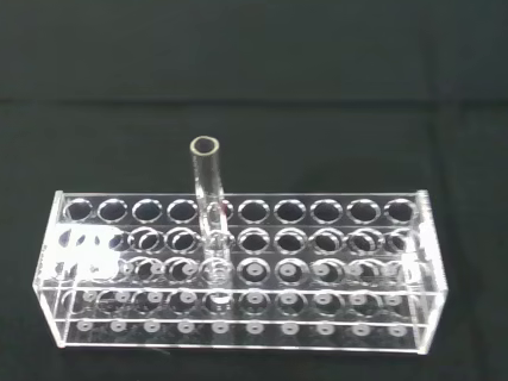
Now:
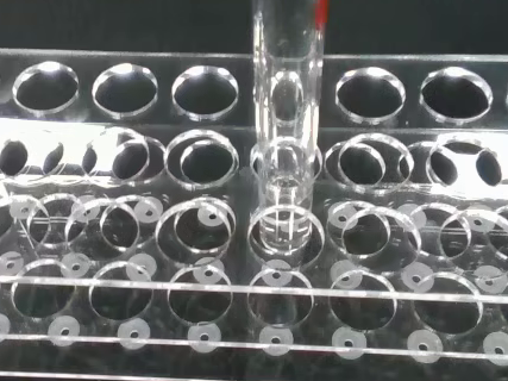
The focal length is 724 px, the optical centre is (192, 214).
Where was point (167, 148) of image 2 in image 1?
[166, 235]
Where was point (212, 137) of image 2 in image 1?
[186, 230]
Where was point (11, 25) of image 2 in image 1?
[82, 172]
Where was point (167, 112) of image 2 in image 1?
[165, 220]
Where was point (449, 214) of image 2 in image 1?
[290, 263]
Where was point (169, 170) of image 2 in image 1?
[167, 245]
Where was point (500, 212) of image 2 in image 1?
[312, 262]
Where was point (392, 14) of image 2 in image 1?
[286, 164]
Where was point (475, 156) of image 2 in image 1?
[298, 237]
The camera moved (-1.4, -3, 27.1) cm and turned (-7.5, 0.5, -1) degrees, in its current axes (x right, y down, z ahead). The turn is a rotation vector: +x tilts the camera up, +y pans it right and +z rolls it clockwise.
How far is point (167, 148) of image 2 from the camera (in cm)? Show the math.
In image 1: (166, 235)
Lens distortion: small
Corrected for the turn = (166, 235) rotated by (7.5, -0.5, 1) degrees = (160, 139)
Parallax in y = 139 - 148 = -9 px, too small to triangulate
Depth by eye ~ 21.0 cm
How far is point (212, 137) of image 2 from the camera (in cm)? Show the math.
In image 1: (186, 230)
Lens distortion: small
Corrected for the turn = (186, 230) rotated by (7.5, -0.5, 1) degrees = (180, 135)
Parallax in x = 180 - 212 = -32 px
Pixels from centre = 180 - 192 = -12 px
Depth = (focal length * move right - pixels from centre * move ahead) / parallax = (724 * (-1.4) - (-12) * 27.1) / (-32) = (-1013.6 - (-325.2)) / (-32) = -688.4 / (-32) = 21.5 cm
